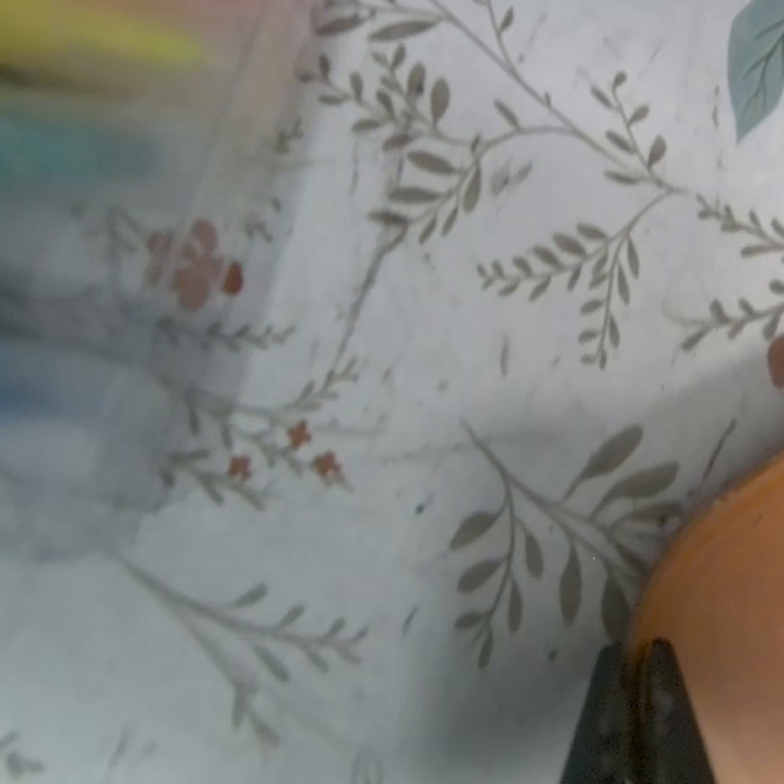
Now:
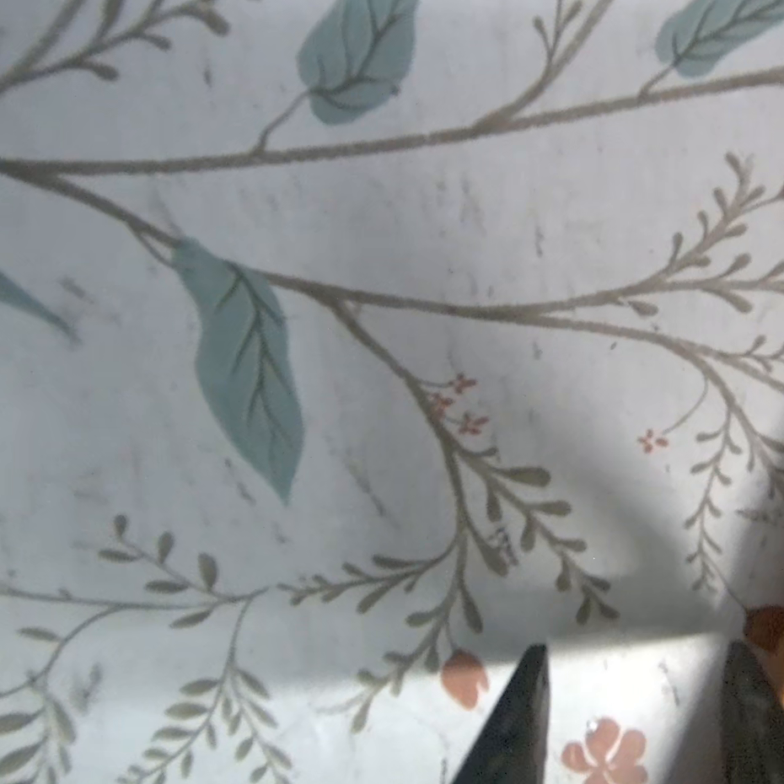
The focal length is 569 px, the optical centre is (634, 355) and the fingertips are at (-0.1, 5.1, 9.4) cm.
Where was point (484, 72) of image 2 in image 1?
out of view
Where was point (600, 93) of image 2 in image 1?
out of view
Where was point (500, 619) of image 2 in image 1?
out of view
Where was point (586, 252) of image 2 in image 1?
out of view
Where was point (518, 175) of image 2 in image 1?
out of view
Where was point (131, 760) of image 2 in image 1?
[499, 257]
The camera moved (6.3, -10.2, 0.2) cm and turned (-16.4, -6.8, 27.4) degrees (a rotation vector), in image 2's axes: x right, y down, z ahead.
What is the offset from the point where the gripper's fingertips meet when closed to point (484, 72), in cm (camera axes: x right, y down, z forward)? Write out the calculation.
Same point in image 1: out of view, so can't triangulate
Depth by eye ~ 8.9 cm
Right of the camera ~ -2.3 cm
Down from the camera ~ -4.1 cm
From the fingertips = (right, down, depth) - fingertips = (-2.3, -4.1, 8.9) - (-0.1, 5.1, 9.4) = (-2.2, -9.2, -0.5) cm
Is that point where the fingertips would close? no
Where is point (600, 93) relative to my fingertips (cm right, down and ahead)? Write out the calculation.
Same point in image 1: out of view, so can't triangulate
Depth by eye ~ 9.0 cm
Right of the camera ~ -0.5 cm
Down from the camera ~ -3.9 cm
From the fingertips = (right, down, depth) - fingertips = (-0.5, -3.9, 9.0) - (-0.1, 5.1, 9.4) = (-0.4, -9.0, -0.4) cm
Is that point where the fingertips would close? no
